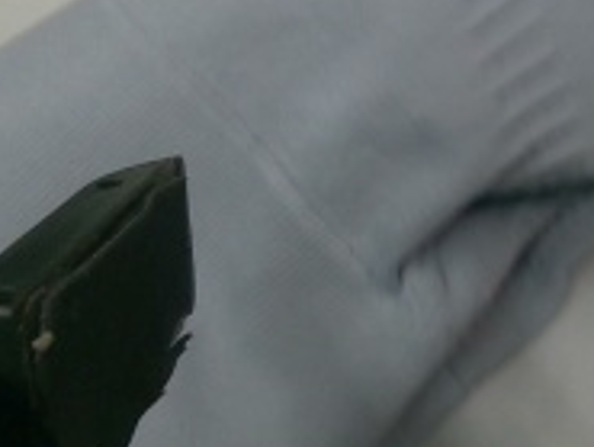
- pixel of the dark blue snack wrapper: Dark blue snack wrapper not visible.
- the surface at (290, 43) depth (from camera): 14.4 centimetres.
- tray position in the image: No tray in view.
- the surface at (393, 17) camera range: 13.7 centimetres.
